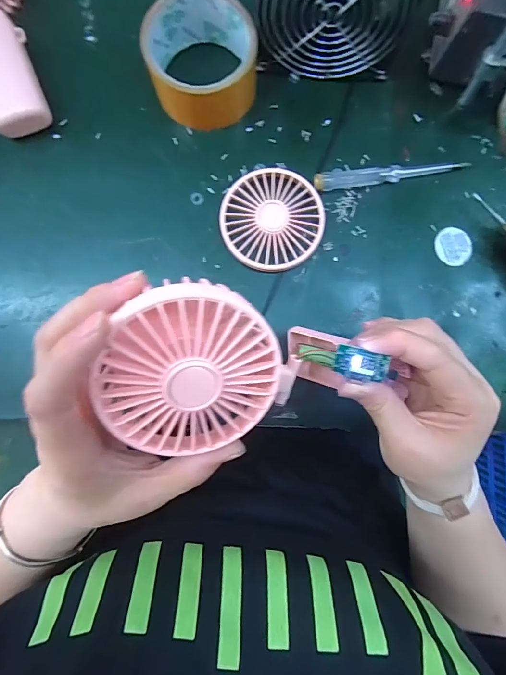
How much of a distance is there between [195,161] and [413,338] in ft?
0.81

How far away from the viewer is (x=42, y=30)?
316 mm

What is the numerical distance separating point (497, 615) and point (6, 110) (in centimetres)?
56.0

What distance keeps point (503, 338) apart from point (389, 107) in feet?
0.77

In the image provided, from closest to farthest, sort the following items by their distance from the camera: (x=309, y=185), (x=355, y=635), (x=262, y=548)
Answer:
(x=355, y=635) < (x=262, y=548) < (x=309, y=185)

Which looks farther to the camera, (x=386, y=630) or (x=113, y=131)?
(x=113, y=131)

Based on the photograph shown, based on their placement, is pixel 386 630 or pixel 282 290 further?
pixel 282 290

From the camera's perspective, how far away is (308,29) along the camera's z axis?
270 millimetres

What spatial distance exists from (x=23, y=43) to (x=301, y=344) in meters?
0.34

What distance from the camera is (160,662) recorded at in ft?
0.58

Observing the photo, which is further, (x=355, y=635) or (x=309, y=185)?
(x=309, y=185)

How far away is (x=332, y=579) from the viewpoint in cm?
21.4

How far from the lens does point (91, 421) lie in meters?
0.16

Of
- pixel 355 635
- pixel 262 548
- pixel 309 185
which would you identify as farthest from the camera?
pixel 309 185

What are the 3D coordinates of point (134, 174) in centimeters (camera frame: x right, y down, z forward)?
(-10.6, -14.6, 31.8)

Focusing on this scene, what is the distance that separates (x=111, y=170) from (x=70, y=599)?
0.32 meters

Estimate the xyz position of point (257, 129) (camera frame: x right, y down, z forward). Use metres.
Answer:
(0.004, -0.190, 0.319)

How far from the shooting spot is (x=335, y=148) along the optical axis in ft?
1.04

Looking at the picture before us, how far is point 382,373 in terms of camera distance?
206 mm

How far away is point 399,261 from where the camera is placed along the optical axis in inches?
12.27

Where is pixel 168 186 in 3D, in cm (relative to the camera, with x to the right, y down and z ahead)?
(-7.5, -13.5, 31.7)

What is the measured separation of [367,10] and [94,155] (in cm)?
24.7

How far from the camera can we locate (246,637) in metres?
0.19
